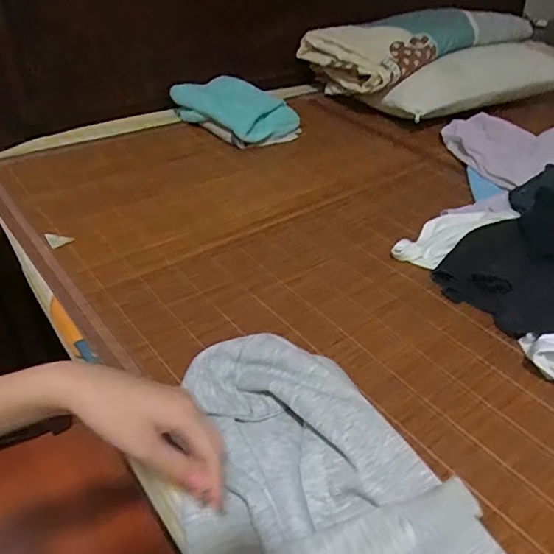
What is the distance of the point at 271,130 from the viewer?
3.342 ft

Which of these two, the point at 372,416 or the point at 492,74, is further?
the point at 492,74

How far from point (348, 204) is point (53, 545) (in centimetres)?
78.2

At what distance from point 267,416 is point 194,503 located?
112 mm

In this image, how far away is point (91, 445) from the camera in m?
1.035

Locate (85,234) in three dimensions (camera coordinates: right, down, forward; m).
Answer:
(-0.283, -0.063, 0.757)

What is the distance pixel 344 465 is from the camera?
45.1 centimetres

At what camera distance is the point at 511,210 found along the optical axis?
2.703 ft

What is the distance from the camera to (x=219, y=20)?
103.4 centimetres

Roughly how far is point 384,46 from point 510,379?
79.8cm

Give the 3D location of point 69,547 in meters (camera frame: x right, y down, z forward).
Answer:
(-0.361, 0.472, 0.892)

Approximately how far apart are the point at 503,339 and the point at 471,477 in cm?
20.8

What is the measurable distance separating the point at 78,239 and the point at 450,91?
2.804 feet

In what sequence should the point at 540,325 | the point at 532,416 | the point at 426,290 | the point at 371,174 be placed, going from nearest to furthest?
the point at 532,416 < the point at 540,325 < the point at 426,290 < the point at 371,174

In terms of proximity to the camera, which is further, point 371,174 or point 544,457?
point 371,174

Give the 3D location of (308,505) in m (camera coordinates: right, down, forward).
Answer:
(0.027, 0.198, 0.442)

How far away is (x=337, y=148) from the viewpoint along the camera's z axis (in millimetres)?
1027

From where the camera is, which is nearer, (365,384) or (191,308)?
(365,384)

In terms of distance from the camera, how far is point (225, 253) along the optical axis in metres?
0.739

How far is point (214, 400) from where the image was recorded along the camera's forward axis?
501 mm

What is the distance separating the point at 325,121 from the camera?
1.111m

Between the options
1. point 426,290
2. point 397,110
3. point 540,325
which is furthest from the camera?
point 397,110

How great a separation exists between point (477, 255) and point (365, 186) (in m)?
0.284
